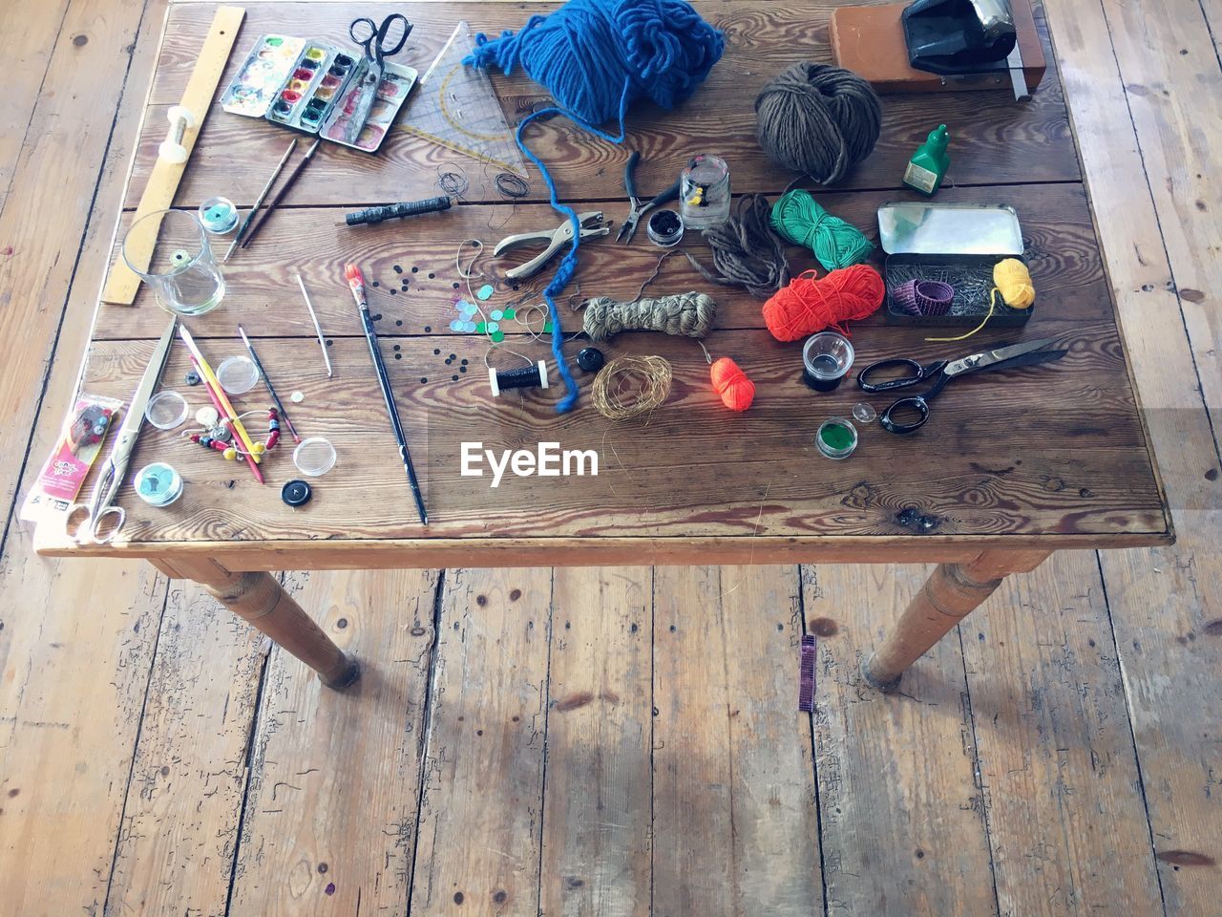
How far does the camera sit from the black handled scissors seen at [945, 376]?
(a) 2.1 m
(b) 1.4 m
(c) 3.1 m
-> (b)
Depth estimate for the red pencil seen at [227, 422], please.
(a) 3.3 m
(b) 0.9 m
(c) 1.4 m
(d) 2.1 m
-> (c)
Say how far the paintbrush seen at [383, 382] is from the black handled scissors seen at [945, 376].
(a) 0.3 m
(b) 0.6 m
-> (b)
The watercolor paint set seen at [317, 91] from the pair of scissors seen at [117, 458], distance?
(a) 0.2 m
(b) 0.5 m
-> (b)
